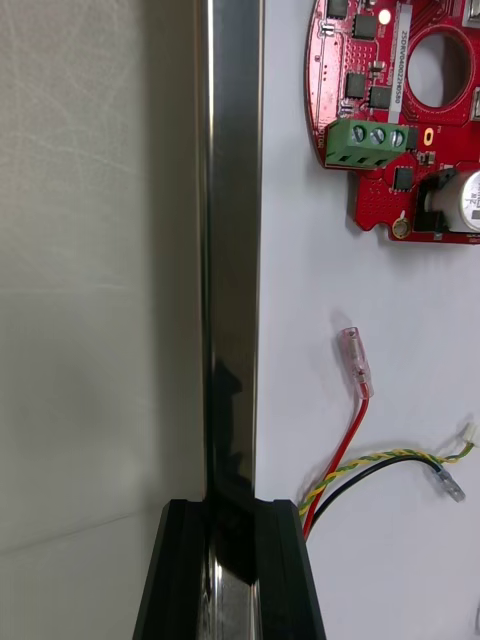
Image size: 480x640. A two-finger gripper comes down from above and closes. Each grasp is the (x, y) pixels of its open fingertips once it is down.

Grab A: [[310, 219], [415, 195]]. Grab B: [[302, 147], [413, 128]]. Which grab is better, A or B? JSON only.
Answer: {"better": "B", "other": "misses"}

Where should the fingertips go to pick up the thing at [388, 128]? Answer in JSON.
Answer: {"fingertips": [[355, 208], [375, 76]]}

